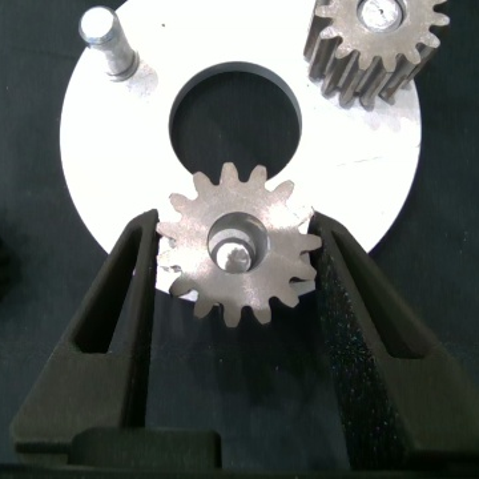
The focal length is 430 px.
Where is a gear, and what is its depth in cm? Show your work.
Pixel: (240, 248)
Endpoints: (218, 185), (263, 322)
Span in the image = sqrt((263 - 218)^2 + (322 - 185)^2) = 144 px
Physical span: about 3.6 cm
Distance = focal length * physical span / span in the image = 430 * 3.6 / 144 = 10.8 cm
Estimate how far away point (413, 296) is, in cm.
16.1
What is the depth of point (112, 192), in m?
0.167
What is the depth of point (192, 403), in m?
0.163
